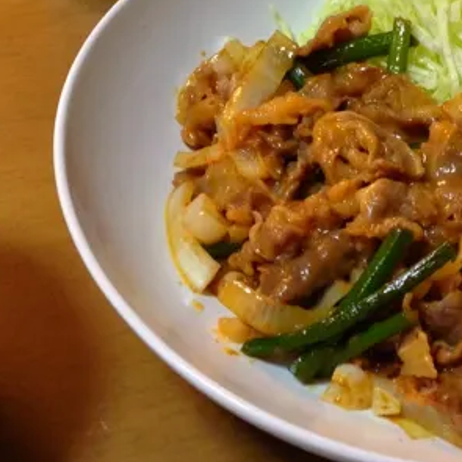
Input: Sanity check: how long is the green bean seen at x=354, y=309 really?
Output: 67 mm, roughly.
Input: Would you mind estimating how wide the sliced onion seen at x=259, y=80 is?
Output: Best guess: 13 mm.
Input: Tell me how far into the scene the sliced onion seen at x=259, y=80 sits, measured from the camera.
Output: I'd estimate 513 mm.
